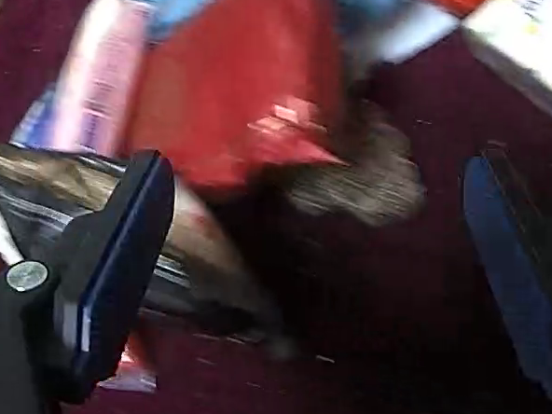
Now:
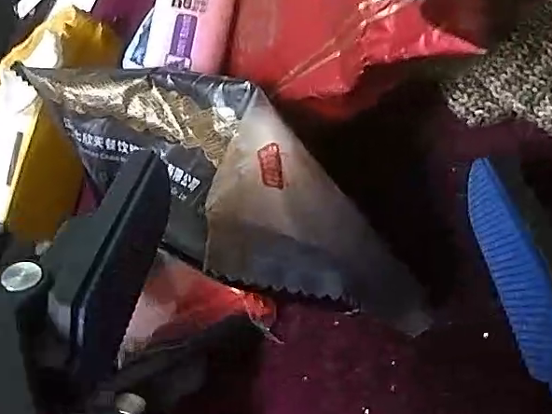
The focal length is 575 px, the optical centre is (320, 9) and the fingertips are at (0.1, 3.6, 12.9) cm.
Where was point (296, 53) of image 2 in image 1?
[197, 153]
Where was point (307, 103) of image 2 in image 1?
[201, 188]
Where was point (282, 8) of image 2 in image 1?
[185, 121]
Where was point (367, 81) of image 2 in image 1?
[254, 177]
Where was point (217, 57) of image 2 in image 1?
[117, 152]
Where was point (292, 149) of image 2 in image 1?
[195, 220]
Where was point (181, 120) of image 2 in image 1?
[105, 198]
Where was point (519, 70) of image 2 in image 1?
[345, 177]
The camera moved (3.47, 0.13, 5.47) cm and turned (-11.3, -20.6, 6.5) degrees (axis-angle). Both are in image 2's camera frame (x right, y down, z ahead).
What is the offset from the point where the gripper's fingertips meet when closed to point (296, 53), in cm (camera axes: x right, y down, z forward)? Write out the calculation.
Match in image 1: (197, 153)
Lens distortion: small
Without the rotation = (197, 153) rotated by (11.3, 20.6, -6.5) degrees = (417, 36)
Disparity in x = 417 − 296 = 121 px
Pixels from centre = 417 − 320 = 97 px
Depth = (focal length × move right − pixels from centre × move ahead) ÷ disparity = (575 × 3.47 − 97 × 5.47) ÷ 121 = (1995.25 − 530.59) ÷ 121 = 1464.66 ÷ 121 = 12.1 cm
Right of the camera = (x − centre x) × depth ÷ focal length = (296 − 320) × 12.1 ÷ 575 = -0.5 cm
Down from the camera = (y − centre y) × depth ÷ focal length = (53 − 9) × 12.1 ÷ 575 = 0.9 cm
Offset = (right, down, depth) − fingertips = (-0.5, 0.9, 12.1) − (0.1, 3.6, 12.9) = (-0.6, -2.7, -0.8) cm
Is that point where the fingertips would close? no
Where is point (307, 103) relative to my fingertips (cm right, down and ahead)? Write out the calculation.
Match in image 1: (201, 188)
Lens distortion: small
Without the rotation = (201, 188) rotated by (11.3, 20.6, -6.5) degrees = (425, 68)
Disparity in x = 425 − 307 = 118 px
Pixels from centre = 425 − 320 = 105 px
Depth = (focal length × move right − pixels from centre × move ahead) ÷ disparity = (575 × 3.47 − 105 × 5.47) ÷ 118 = (1995.25 − 574.35) ÷ 118 = 1420.9 ÷ 118 = 12.0 cm
Right of the camera = (x − centre x) × depth ÷ focal length = (307 − 320) × 12.0 ÷ 575 = -0.3 cm
Down from the camera = (y − centre y) × depth ÷ focal length = (103 − 9) × 12.0 ÷ 575 = 2.0 cm
Offset = (right, down, depth) − fingertips = (-0.3, 2.0, 12.0) − (0.1, 3.6, 12.9) = (-0.4, -1.6, -0.9) cm
Is that point where the fingertips would close? maybe
